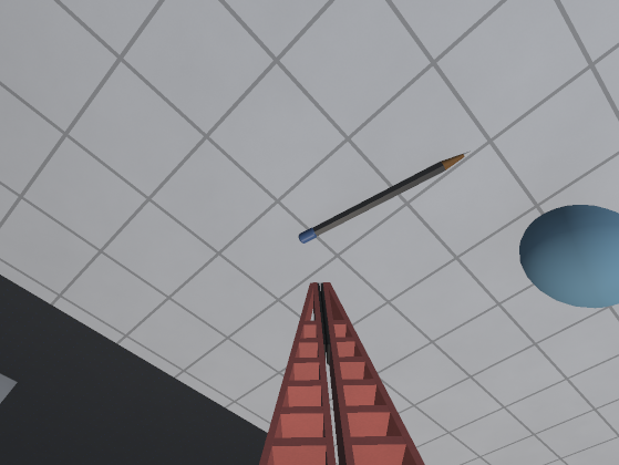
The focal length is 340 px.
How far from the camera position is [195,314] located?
9.99 inches

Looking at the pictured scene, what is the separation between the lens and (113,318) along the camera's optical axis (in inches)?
9.98

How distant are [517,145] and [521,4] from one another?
0.071 meters

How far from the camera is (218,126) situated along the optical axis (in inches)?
7.14

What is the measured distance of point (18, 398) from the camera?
1.750 metres

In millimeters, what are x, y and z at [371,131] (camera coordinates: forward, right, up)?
(186, 34, 57)

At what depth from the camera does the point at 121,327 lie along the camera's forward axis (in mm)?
258

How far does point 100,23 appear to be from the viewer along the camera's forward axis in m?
0.153

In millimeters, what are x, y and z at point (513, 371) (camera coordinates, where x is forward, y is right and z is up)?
(294, 166, -112)

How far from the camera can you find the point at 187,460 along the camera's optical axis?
207.9 cm

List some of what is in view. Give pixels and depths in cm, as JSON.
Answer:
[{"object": "ball", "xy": [586, 256], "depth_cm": 17.5}, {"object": "pencil", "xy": [380, 198], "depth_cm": 20.1}]

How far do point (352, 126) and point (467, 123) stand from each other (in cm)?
6.3

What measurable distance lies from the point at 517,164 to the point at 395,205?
0.235 feet

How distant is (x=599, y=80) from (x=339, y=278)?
181mm

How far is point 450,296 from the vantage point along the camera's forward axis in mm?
250
